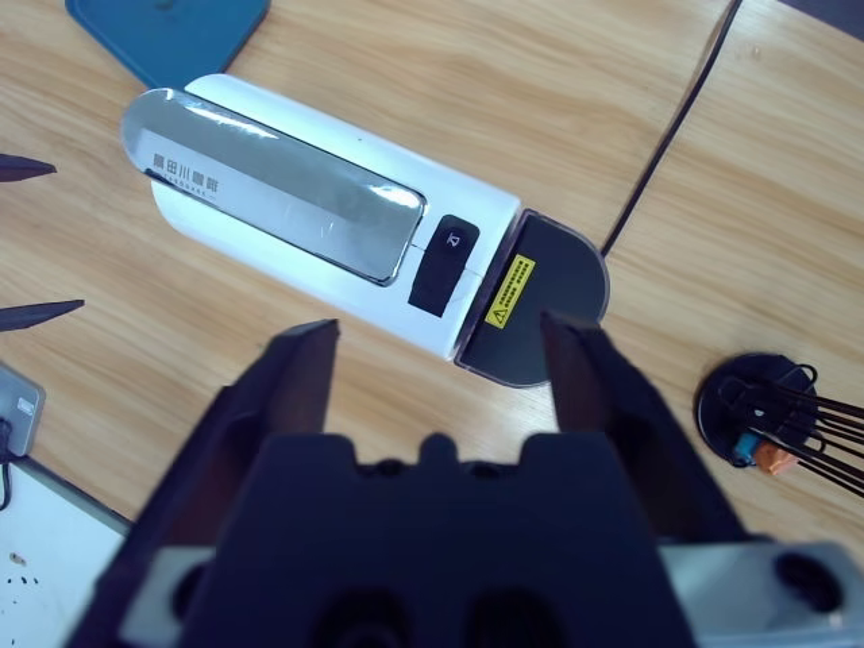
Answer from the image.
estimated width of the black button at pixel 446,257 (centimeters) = 2
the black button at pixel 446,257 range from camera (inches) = 8
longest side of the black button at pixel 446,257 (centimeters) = 5
